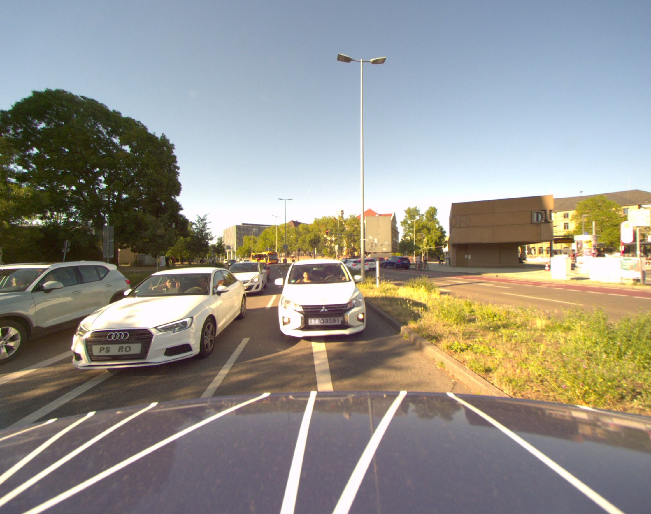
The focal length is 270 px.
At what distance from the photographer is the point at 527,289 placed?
1284 centimetres

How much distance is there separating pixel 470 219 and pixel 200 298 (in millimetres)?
32180

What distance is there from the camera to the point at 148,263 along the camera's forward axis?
4271 centimetres

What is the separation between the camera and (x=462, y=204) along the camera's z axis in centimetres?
3107

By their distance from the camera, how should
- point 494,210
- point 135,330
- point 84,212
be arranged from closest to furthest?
point 135,330, point 84,212, point 494,210

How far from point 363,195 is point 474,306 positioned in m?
8.21

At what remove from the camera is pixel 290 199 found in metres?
48.2

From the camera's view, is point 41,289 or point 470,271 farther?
point 470,271

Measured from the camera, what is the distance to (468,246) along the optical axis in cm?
3409

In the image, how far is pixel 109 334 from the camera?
337cm

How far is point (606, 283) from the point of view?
46.8 feet

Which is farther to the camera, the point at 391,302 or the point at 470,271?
the point at 470,271

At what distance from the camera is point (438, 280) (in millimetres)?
18105

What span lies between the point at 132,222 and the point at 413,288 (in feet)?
91.8

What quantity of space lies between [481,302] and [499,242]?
24085 millimetres

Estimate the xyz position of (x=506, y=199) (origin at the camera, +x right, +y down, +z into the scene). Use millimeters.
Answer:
(19329, -6146, 29413)

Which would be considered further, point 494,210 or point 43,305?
point 494,210

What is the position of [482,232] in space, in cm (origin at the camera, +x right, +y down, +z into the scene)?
(1734, -270, 3027)

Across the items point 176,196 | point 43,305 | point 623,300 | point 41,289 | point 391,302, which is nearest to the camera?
point 43,305

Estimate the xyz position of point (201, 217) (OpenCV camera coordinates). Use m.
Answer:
(-15.40, -4.92, 32.31)

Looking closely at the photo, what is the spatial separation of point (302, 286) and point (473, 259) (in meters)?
33.0

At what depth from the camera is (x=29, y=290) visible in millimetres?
5513

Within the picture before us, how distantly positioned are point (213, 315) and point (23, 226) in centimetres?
1151
